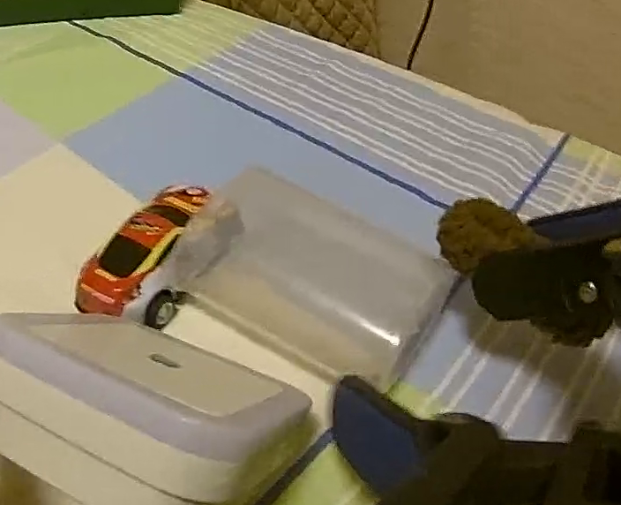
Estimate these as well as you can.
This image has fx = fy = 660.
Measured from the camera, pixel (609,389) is 195 mm away.
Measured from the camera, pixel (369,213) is 248 mm away.
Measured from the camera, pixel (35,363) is 123 mm away.
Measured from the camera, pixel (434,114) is 304 mm away.
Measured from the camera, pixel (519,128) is 298 mm away.
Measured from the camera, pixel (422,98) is 312 mm away.
